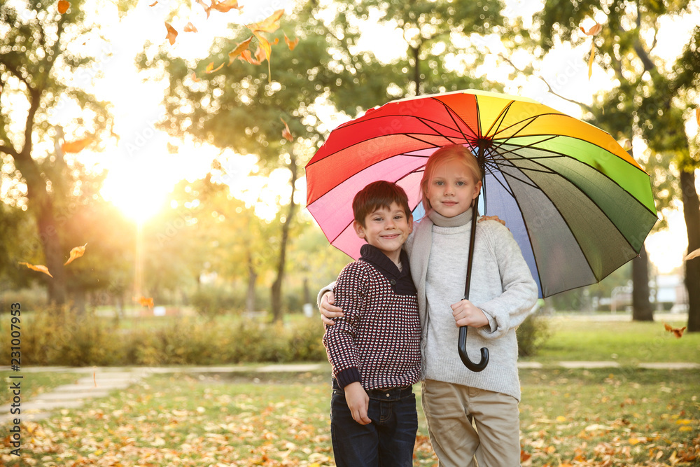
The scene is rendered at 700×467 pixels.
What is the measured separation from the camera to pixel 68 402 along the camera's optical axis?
6.96m

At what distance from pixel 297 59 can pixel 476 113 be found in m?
9.25

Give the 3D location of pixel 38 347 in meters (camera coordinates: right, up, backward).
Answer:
(-6.29, -2.31, -11.17)

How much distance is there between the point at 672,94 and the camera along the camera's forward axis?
7.53 meters

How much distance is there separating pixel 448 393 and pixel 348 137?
1.33 meters

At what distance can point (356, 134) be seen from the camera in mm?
2816

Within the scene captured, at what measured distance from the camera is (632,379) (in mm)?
8492

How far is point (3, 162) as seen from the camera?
13828 mm

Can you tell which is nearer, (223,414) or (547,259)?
(547,259)

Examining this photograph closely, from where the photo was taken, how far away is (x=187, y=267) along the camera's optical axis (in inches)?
1401

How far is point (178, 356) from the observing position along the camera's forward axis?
11.1 metres

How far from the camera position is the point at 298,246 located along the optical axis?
34531mm

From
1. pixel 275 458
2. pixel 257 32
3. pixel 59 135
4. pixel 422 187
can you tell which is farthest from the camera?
pixel 59 135

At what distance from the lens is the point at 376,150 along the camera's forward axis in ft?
9.84

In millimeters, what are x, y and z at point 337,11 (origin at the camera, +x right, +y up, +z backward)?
(-243, 4402, -10969)

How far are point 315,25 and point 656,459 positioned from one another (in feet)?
31.3

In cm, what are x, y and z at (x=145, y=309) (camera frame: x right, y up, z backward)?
(-1345, -501, -3631)

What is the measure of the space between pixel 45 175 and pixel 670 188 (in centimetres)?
1980

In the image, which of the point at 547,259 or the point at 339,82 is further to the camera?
the point at 339,82

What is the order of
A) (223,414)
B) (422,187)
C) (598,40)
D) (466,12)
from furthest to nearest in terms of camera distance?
(466,12) → (598,40) → (223,414) → (422,187)

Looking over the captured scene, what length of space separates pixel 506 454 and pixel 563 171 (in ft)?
4.70

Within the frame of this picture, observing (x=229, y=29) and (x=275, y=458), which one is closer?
(x=275, y=458)

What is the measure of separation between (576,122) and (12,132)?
15.2m
